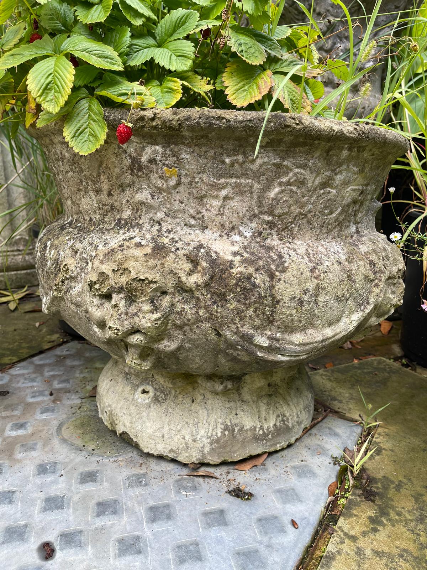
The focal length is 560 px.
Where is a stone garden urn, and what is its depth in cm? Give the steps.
Location: (219, 268)
Endpoints: (105, 422), (327, 120)
Size in the image = √((327 - 105)² + (422 - 120)²) = 375 px
Real size ≈ 44.5 cm
Distance from the camera = focal length · real size / size in the image = 560 · 44.5 / 375 = 66.5 cm
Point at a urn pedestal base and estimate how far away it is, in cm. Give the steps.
Location: (206, 412)
Endpoints: (98, 408), (312, 415)
Size in the image = √((312 - 98)² + (415 - 408)²) = 214 px
Real size ≈ 29.8 cm
Distance from the camera = focal length · real size / size in the image = 560 · 29.8 / 214 = 78.0 cm
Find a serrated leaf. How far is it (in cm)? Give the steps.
Location: (162, 53)
Endpoints: (130, 51), (193, 56)
Size in the image = √((193 - 130)² + (56 - 51)²) = 63 px
Real size ≈ 7.3 cm
Distance from the camera = focal length · real size / size in the image = 560 · 7.3 / 63 = 64.9 cm
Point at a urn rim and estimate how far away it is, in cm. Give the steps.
Location: (249, 127)
Endpoints: (33, 130), (406, 141)
Size in the image = √((406 - 33)² + (141 - 130)²) = 373 px
Real size ≈ 40.5 cm
Distance from the camera = focal length · real size / size in the image = 560 · 40.5 / 373 = 60.8 cm
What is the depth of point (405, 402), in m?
0.969
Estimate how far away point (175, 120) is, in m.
0.605
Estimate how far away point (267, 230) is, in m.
0.668
